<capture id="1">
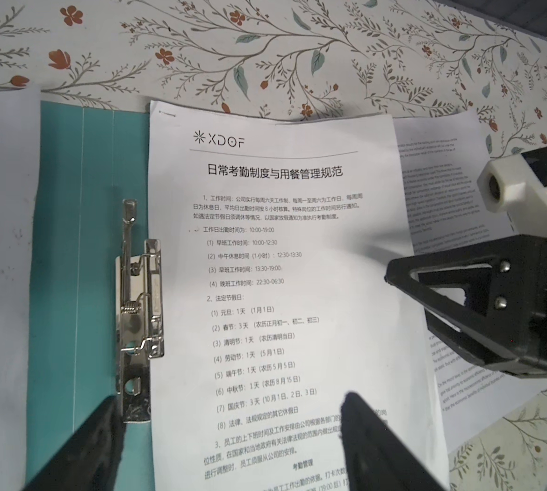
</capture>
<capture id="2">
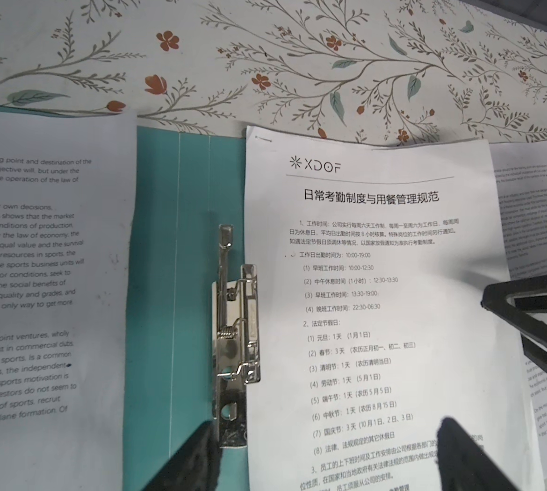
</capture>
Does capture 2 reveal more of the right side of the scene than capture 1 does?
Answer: no
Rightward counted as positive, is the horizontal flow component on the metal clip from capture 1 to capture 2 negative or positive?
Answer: positive
